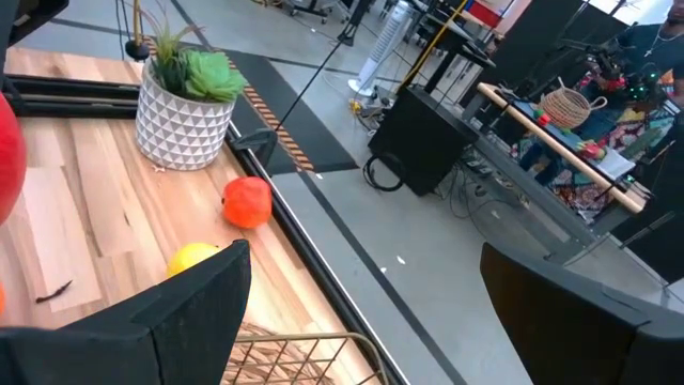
### Need to align with the green plant at (x=215, y=83): what's my horizontal and vertical correction? A rough figure will do.
0.18m to the left, 0.03m up

### How much more must the gripper move forward for its fingers to be level with the yellow lemon at (x=196, y=251)? A rough figure will do.
~0.24m

### What is the remaining forward travel for the fingers to reach the green plant at (x=215, y=83)? A rough figure will do.
~0.41m

### If I wanted my jaws lined up with the yellow lemon at (x=196, y=251), how far would I slide sideways? A rough figure will do.
0.17m to the left

